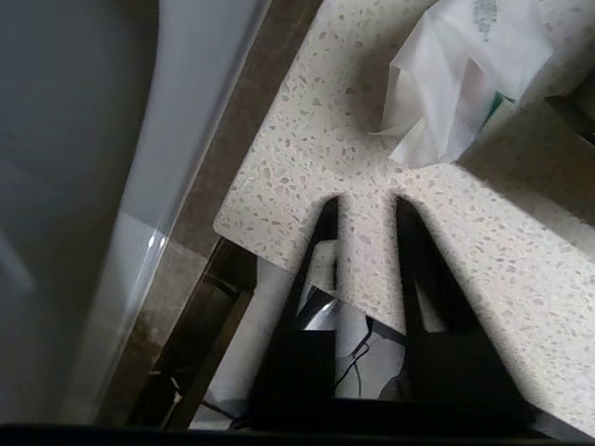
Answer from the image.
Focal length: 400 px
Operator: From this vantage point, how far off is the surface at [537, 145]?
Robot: around 17.5 centimeters
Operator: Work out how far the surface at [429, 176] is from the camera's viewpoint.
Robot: around 19.3 centimeters
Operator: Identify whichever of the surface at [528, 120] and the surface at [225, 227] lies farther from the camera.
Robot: the surface at [225, 227]
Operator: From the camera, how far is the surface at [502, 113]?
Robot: around 17.1 centimeters
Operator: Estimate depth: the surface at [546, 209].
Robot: around 18.8 centimeters
